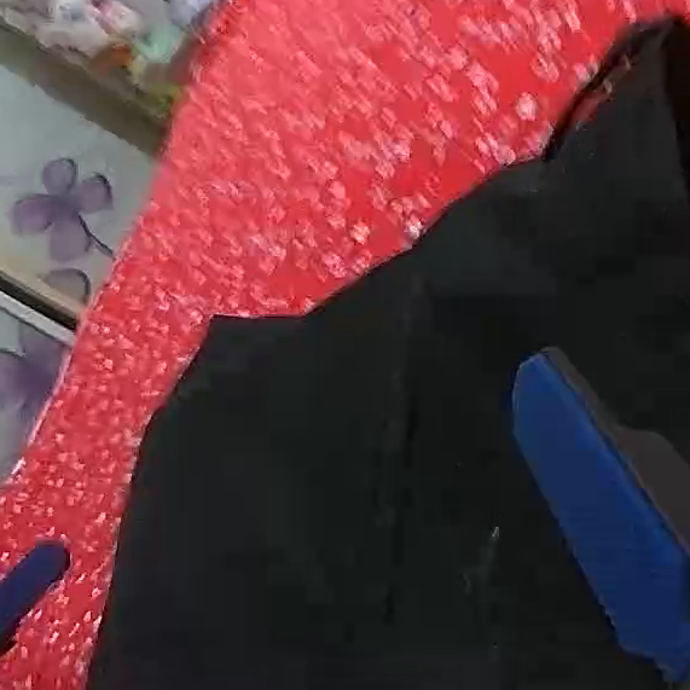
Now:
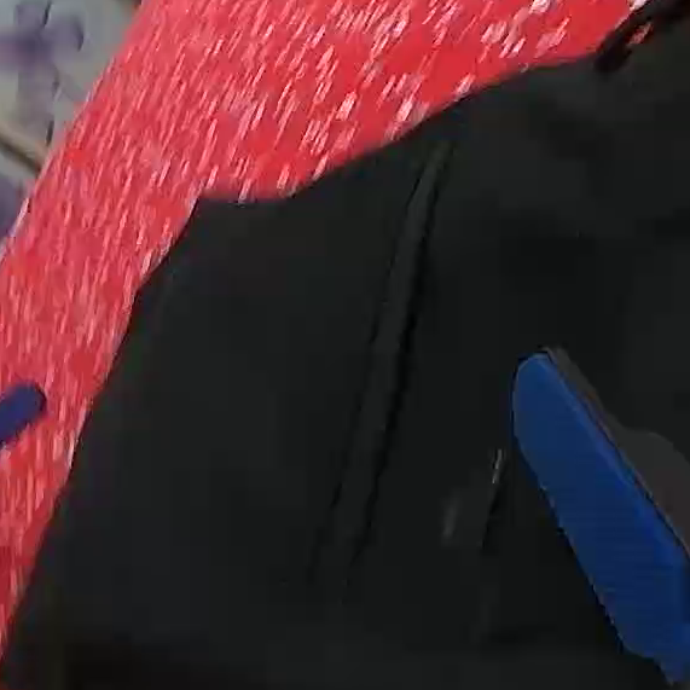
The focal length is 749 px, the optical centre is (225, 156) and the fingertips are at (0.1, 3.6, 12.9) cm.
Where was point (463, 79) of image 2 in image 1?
[462, 189]
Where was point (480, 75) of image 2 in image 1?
[476, 183]
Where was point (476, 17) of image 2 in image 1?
[471, 131]
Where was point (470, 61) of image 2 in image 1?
[469, 173]
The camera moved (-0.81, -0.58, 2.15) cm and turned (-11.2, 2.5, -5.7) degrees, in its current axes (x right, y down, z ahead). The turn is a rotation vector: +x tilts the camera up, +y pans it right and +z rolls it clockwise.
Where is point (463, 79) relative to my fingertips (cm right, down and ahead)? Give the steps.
Same point in image 1: (462, 189)
Lens distortion: small
Corrected for the turn = (462, 189) rotated by (11.2, -2.5, 5.7) degrees = (431, 64)
Shift in x = 431 − 463 = -32 px
Pixels from centre = 431 − 225 = 206 px
Depth = (focal length × move right − pixels from centre × move ahead) ÷ shift = (749 × (-0.81) − 206 × 2.15) ÷ (-32) = (-606.69 − 442.9) ÷ (-32) = -1049.59 ÷ (-32) = 32.8 cm
Right of the camera ≈ 10.8 cm
Down from the camera ≈ -3.5 cm
Offset = (right, down, depth) − fingertips = (10.8, -3.5, 32.8) − (0.1, 3.6, 12.9) = (10.7, -7.1, 19.9) cm
Would closing now pinch that exact spot? no
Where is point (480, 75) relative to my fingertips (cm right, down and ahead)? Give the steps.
Same point in image 1: (476, 183)
Lens distortion: small
Corrected for the turn = (476, 183) rotated by (11.2, -2.5, 5.7) degrees = (446, 60)
Shift in x = 446 − 480 = -34 px
Pixels from centre = 446 − 225 = 221 px
Depth = (focal length × move right − pixels from centre × move ahead) ÷ shift = (749 × (-0.81) − 221 × 2.15) ÷ (-34) = (-606.69 − 475.15) ÷ (-34) = -1081.84 ÷ (-34) = 31.8 cm
Right of the camera ≈ 11.3 cm
Down from the camera ≈ -3.6 cm
Offset = (right, down, depth) − fingertips = (11.3, -3.6, 31.8) − (0.1, 3.6, 12.9) = (11.2, -7.2, 18.9) cm
Would closing now pinch that exact spot? no
